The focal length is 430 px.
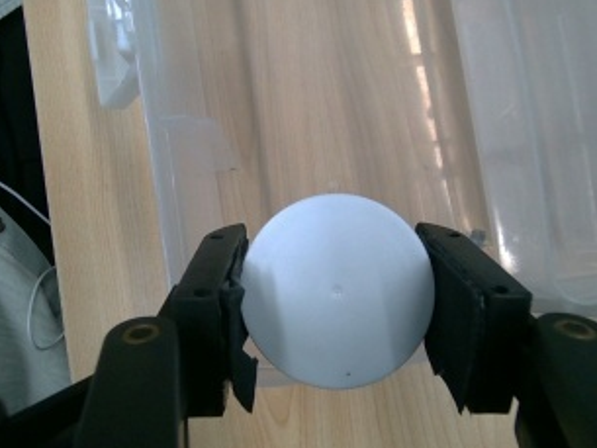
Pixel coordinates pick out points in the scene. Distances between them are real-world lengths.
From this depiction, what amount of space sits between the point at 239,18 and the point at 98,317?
0.198 metres

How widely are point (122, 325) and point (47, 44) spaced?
0.256 metres

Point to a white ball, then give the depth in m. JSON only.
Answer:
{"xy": [335, 290], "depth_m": 0.084}

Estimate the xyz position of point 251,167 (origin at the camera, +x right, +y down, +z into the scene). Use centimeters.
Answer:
(-2.8, -3.4, 25.4)

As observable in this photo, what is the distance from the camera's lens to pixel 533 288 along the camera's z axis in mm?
255

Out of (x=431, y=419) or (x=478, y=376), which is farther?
(x=431, y=419)

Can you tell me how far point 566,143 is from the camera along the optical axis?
0.260 metres

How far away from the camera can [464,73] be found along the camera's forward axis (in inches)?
10.24

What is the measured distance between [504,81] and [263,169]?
0.514 feet

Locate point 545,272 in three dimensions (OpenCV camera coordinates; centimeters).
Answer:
(14.8, 2.9, 25.6)

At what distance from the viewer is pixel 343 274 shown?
8.4 cm

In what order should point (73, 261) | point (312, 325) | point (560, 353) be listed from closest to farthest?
1. point (560, 353)
2. point (312, 325)
3. point (73, 261)

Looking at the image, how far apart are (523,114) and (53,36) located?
11.40 inches

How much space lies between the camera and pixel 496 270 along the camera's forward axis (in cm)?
7.8

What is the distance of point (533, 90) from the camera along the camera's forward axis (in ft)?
0.855

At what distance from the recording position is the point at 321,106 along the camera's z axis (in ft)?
0.842

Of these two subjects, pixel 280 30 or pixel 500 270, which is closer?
pixel 500 270

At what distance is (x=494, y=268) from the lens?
0.079m
